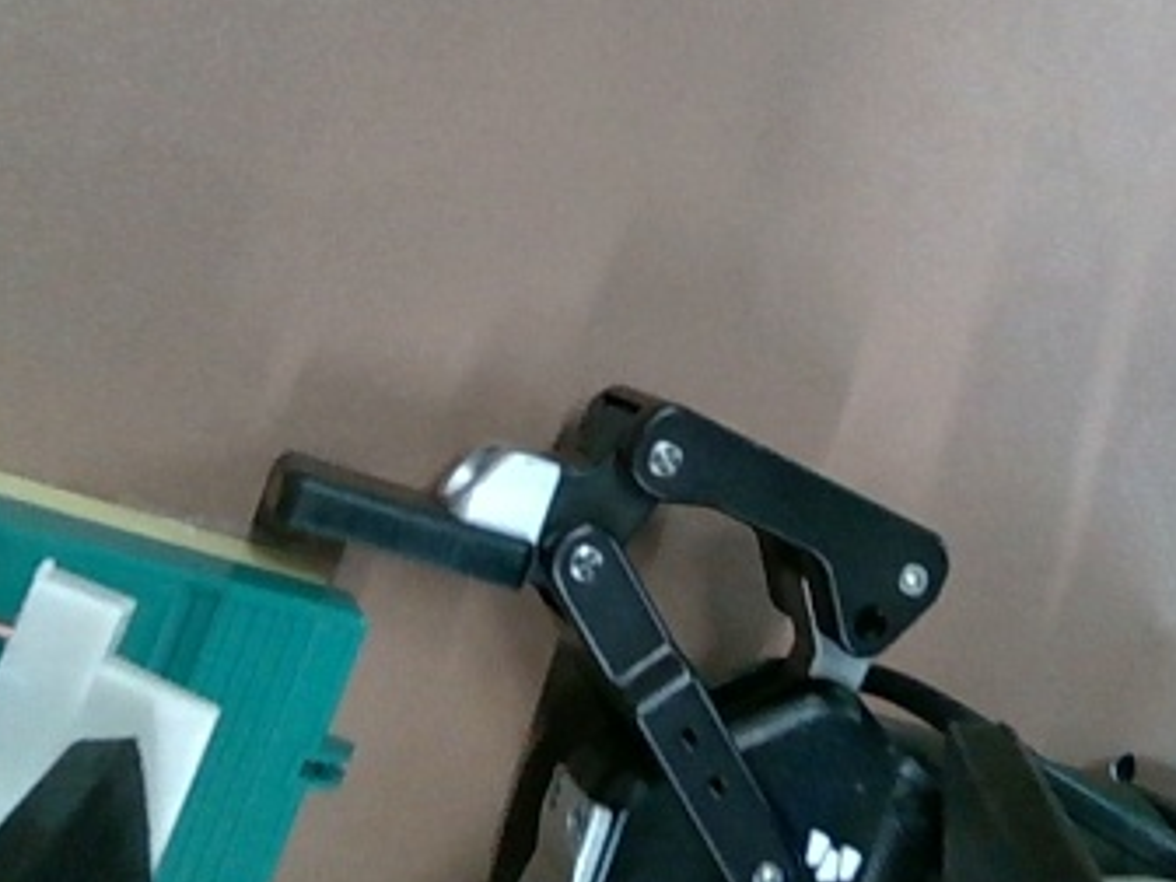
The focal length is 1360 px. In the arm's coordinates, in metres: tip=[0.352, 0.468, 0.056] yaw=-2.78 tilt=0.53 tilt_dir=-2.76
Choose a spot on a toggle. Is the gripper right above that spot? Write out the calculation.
Toggle: pixel (36, 726)
Spot straight below the gripper: (371, 596)
Offset right in the picture ≈ -0.055 m
Offset up in the picture ≈ 0.011 m (as if seen from straight overhead; perspective puts the point's pixel below the landing spot)
Picture right, in the arm's axes = (cos(yaw), sin(yaw)) = (cos(-2.78), sin(-2.78)) = (-0.935, -0.354)
Picture up, in the arm's axes = (-sin(yaw), cos(yaw)) = (0.354, -0.935)
Move = offset right × picture right + offset up × picture up = -0.055 × (-0.935, -0.354) + 0.011 × (0.354, -0.935) = (0.055, 0.009) m
New position = tip + move = (0.352, 0.468) + (0.055, 0.009) = (0.407, 0.477) m
Length of the move = √(0.055² + 0.009²) = 0.056 m
Lined up (within 0.02 m)? 0.056 ≥ 0.02, so no
